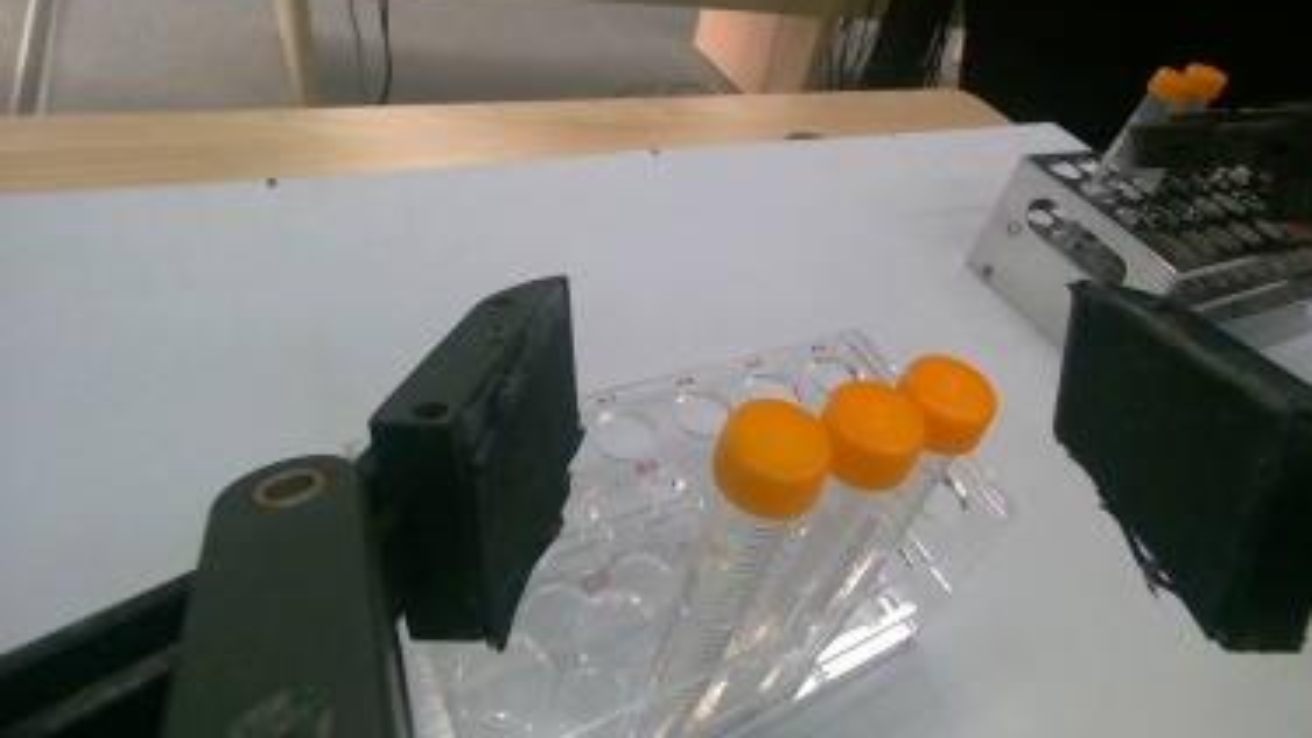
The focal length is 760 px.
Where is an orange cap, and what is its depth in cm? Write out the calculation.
Position in the image: (771, 463)
Endpoints: (753, 511), (789, 404)
Size in pixels = √((789 - 753)² + (511 - 404)²) = 113 px
Physical size ≈ 2.1 cm
Distance = focal length · physical size / size in pixels = 760 · 2.1 / 113 = 14.1 cm
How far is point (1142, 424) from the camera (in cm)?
8.6
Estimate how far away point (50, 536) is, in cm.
20.9
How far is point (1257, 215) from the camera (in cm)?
41.9
